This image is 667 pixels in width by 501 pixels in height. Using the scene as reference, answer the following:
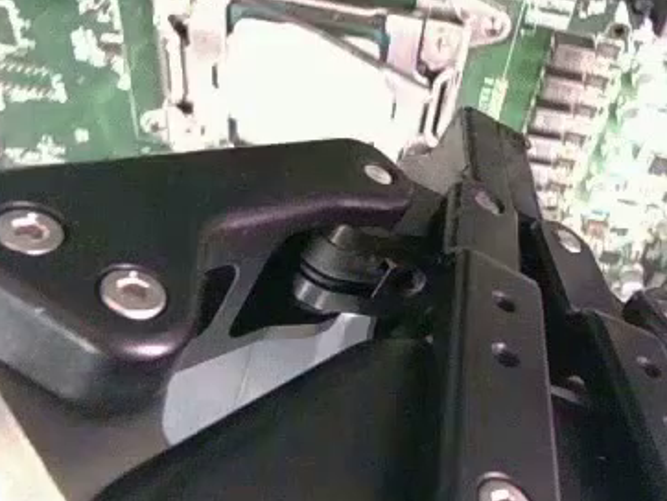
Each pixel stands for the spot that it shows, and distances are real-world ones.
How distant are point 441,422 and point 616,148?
0.524 feet

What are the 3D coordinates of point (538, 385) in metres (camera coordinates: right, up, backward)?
(0.022, -0.015, -0.079)

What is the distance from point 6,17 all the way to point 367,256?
0.159 metres

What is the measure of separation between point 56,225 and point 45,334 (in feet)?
0.041

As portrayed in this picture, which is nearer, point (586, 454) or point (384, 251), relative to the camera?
point (586, 454)

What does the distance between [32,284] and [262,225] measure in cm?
3.0

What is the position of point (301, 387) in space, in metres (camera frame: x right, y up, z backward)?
(-0.003, -0.014, -0.078)

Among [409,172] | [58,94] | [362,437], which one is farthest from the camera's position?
[58,94]

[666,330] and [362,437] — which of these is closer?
[362,437]

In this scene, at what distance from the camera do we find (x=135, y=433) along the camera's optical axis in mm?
75

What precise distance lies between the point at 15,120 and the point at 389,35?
13.2 centimetres

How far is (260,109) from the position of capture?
0.212 meters

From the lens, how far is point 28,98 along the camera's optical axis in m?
0.238

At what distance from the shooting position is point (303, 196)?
0.099m

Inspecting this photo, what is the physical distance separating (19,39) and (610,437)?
20.3cm

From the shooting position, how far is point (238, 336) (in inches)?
4.09

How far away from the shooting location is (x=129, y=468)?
0.235ft

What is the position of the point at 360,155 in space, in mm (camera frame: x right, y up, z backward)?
(4, 15, -113)

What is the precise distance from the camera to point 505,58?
0.192m

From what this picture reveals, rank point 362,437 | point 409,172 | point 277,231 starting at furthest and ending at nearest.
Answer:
point 409,172 → point 277,231 → point 362,437

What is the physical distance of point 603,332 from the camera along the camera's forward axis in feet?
0.310

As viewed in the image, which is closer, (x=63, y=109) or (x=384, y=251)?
(x=384, y=251)

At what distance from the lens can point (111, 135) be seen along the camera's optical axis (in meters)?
0.243
